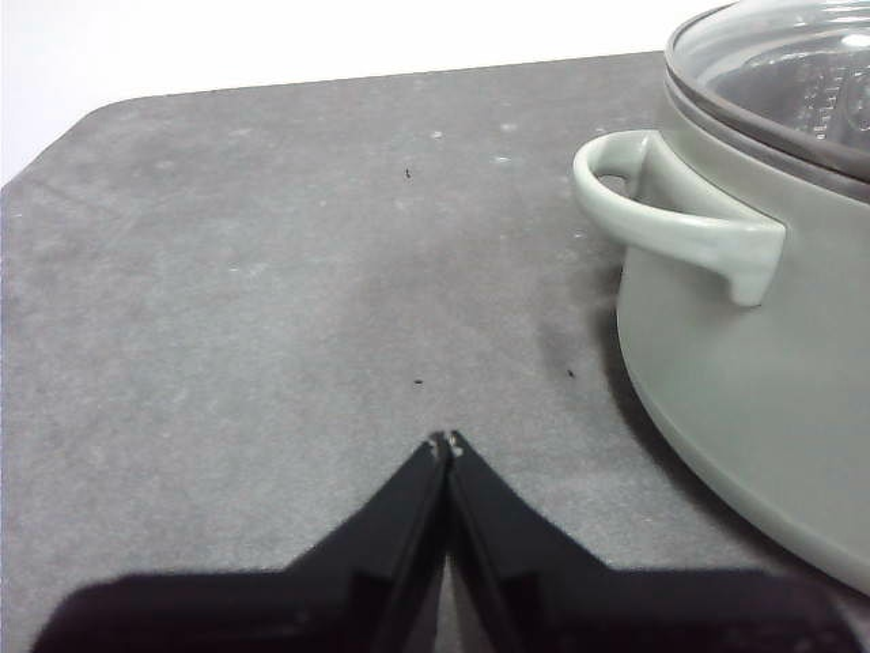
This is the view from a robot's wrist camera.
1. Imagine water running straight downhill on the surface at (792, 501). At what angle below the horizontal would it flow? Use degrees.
88
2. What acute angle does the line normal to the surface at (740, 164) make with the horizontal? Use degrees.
8
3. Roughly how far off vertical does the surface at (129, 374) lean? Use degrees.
90
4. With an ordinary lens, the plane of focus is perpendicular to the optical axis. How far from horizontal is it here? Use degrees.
52
